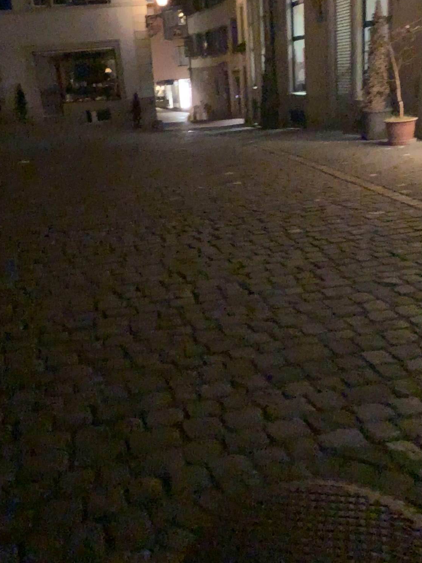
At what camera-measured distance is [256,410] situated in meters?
2.32

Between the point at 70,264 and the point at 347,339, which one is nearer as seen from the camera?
the point at 347,339

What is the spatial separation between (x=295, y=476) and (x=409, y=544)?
1.35 ft

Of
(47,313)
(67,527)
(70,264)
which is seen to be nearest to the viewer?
(67,527)

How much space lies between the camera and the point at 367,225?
477 cm

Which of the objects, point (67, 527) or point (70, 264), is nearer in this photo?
point (67, 527)

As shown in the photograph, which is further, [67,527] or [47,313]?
[47,313]

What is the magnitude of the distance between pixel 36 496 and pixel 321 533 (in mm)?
895

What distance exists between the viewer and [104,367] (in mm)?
2763

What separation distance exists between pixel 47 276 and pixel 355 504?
2774 mm

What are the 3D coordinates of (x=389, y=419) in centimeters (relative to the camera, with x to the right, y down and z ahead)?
(66, 50, 221)

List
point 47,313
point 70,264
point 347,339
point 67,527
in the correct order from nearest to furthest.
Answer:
1. point 67,527
2. point 347,339
3. point 47,313
4. point 70,264

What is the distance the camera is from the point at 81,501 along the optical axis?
192 centimetres

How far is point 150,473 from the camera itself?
201 centimetres

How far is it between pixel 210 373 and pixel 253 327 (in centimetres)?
51

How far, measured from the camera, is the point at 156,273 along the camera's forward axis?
3.98m

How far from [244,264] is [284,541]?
8.12 feet

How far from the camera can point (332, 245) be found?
432 cm

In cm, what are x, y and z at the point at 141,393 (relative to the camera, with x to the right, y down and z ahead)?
(-28, 46, 252)

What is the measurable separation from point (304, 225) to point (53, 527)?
3.54 meters

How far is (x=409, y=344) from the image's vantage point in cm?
277

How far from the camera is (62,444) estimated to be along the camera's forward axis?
221 cm

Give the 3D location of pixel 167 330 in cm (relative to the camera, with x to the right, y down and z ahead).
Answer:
(-22, 25, 310)
